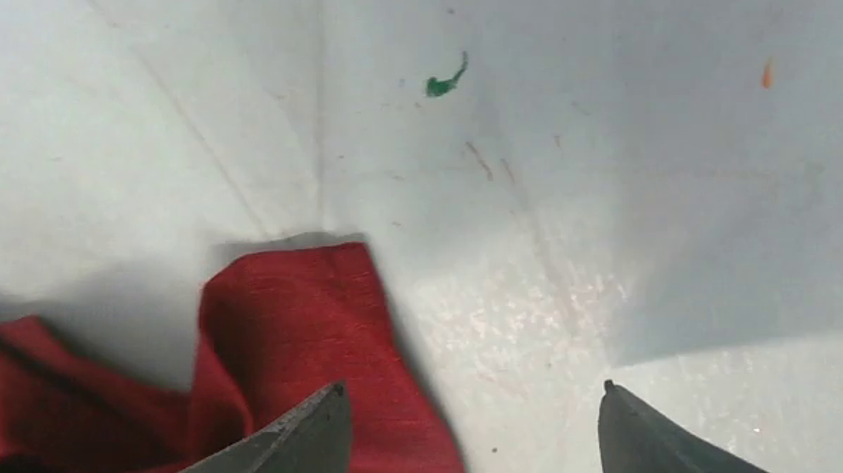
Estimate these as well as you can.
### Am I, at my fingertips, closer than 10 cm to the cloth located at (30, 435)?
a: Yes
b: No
b

